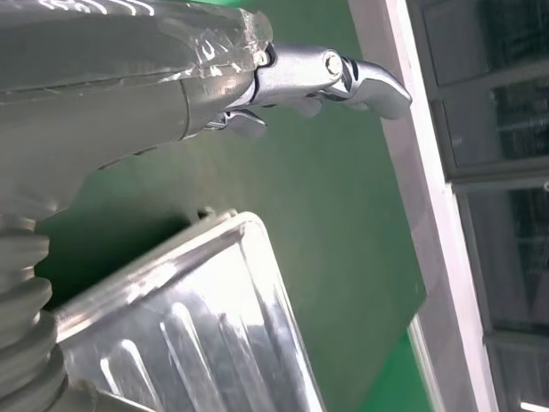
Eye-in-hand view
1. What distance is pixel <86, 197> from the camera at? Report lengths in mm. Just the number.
340
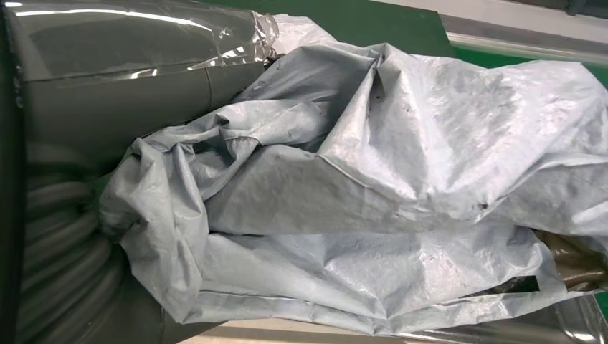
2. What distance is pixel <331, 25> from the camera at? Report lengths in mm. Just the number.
580
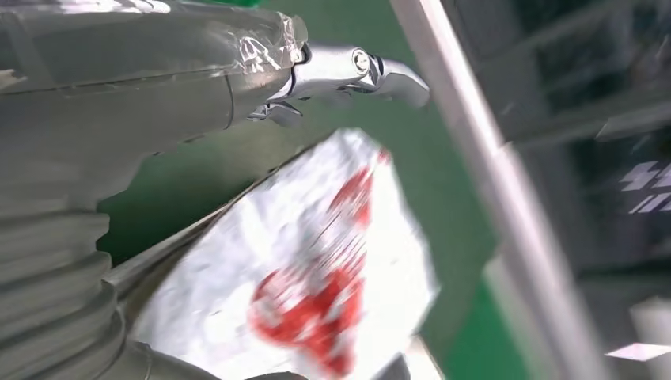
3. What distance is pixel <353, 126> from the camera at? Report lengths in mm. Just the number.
499
